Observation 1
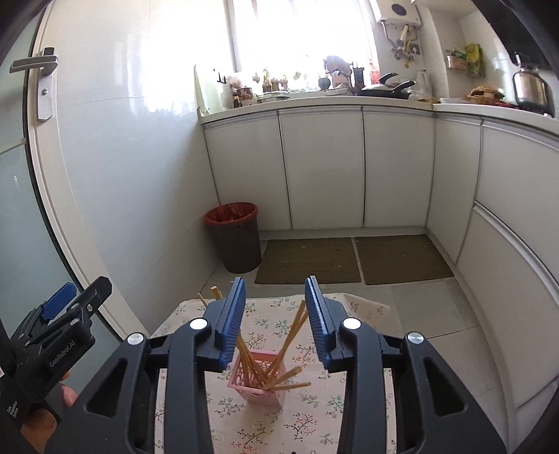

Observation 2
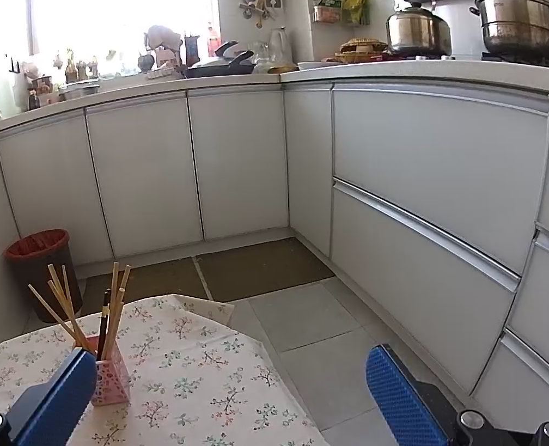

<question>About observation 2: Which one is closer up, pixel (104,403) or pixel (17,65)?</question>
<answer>Pixel (104,403)</answer>
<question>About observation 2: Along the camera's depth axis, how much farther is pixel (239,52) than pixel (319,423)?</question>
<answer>78.3 centimeters</answer>
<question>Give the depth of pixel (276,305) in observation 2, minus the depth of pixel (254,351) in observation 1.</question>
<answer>83.1 centimeters</answer>
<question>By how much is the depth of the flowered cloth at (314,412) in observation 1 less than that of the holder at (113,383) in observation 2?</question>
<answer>16.5 centimeters</answer>
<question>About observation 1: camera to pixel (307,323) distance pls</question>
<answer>44.9 centimeters</answer>
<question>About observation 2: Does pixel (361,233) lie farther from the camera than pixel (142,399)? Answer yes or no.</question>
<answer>Yes</answer>
